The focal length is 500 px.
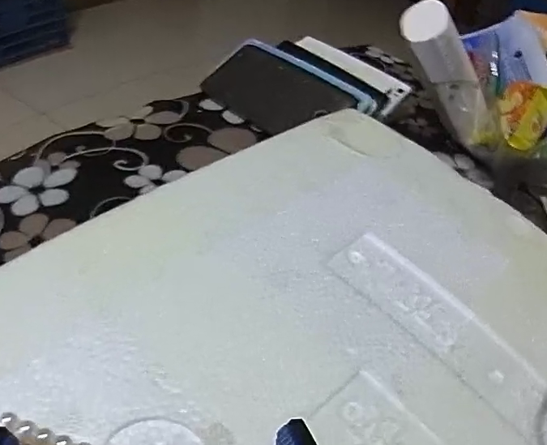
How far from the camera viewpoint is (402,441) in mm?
131

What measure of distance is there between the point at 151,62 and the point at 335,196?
60.68 inches

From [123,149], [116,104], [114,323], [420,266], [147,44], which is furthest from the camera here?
[147,44]

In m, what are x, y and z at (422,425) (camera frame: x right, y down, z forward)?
(0.047, 0.057, 0.136)

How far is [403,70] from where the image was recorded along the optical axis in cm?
62.3

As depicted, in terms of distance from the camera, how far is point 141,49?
5.499 feet

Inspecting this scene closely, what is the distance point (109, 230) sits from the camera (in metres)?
0.17

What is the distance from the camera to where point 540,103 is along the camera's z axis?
41.4 centimetres

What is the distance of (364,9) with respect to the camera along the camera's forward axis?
2656 millimetres

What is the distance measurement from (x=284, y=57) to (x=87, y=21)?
1.74 m

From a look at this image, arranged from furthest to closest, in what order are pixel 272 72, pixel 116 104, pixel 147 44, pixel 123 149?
1. pixel 147 44
2. pixel 116 104
3. pixel 272 72
4. pixel 123 149

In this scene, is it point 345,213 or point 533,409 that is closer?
point 533,409

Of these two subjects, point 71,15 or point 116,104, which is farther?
point 71,15

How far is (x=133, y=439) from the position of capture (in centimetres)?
11.5

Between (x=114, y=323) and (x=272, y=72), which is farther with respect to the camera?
(x=272, y=72)

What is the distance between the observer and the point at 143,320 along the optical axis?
14.5 cm

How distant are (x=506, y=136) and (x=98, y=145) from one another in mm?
354

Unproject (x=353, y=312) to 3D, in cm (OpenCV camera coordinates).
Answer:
(2.7, 2.9, 16.4)

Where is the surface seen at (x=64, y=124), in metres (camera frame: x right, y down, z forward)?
(-0.537, -0.276, 1.229)

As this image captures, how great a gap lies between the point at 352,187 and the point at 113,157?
22.2 centimetres

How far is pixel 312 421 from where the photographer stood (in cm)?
13.0

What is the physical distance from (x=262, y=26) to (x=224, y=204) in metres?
2.05
